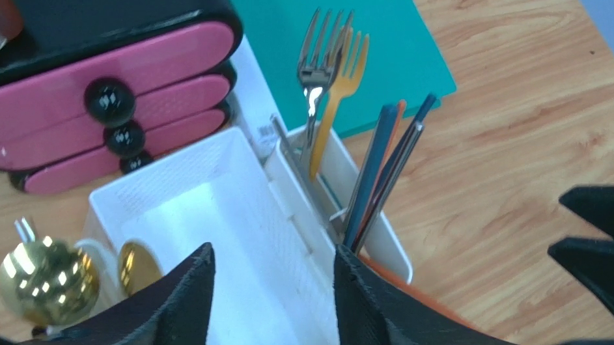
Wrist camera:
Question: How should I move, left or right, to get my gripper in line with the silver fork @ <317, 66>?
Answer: Right.

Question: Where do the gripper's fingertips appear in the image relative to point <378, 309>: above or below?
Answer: Above.

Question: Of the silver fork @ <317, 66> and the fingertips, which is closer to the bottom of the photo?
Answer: The fingertips.

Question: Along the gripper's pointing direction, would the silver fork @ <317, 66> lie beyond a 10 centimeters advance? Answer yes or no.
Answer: Yes.

